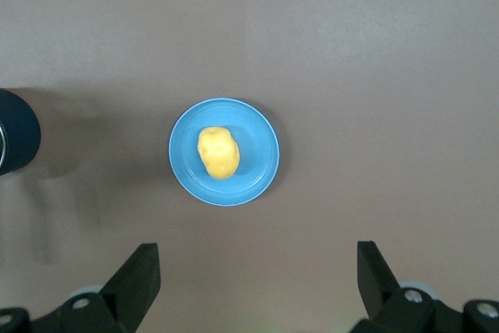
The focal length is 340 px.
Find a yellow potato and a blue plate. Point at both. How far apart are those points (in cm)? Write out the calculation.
Yellow potato: at (218, 147), depth: about 55.8 cm
Blue plate: at (250, 128), depth: about 59.8 cm
Offset in the image plane: about 5.9 cm
Depth offset = 59.8 - 55.8 = 4.0 cm
Straight-line distance = sqrt(offset in the image plane^2 + depth offset^2) = sqrt(5.9^2 + 4.0^2) = 7.1 cm
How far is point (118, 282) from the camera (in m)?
0.115
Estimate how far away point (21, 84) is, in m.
0.613
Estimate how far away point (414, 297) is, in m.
0.102
